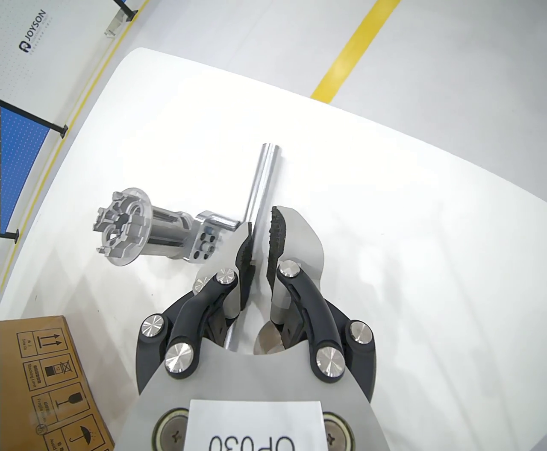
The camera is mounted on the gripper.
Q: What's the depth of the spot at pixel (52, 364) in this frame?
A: 20.3 centimetres.
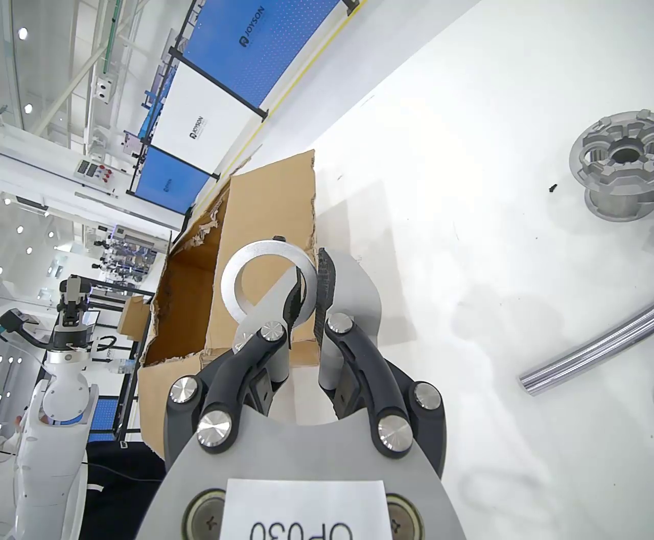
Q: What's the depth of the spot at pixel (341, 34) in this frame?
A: 207.4 centimetres.
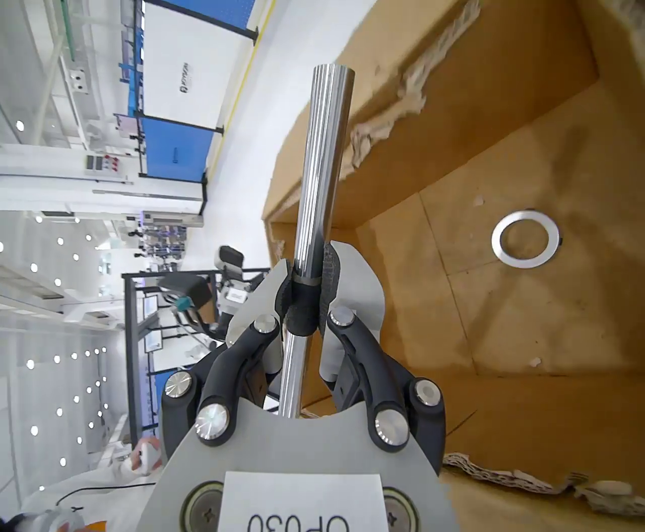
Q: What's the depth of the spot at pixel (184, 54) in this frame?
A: 248.3 centimetres.
